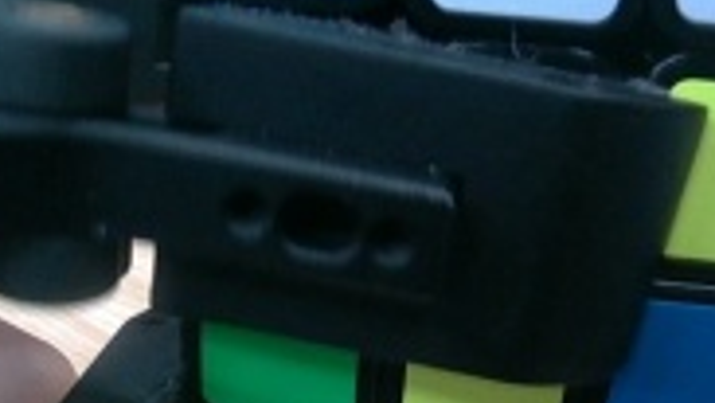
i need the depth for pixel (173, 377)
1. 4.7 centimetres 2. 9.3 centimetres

2.

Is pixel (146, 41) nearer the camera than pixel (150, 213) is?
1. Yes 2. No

2.

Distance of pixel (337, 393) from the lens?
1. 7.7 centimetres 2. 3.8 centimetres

1.

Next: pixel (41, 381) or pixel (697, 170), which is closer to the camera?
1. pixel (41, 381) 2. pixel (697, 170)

2.

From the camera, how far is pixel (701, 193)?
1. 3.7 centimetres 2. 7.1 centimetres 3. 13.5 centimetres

2.

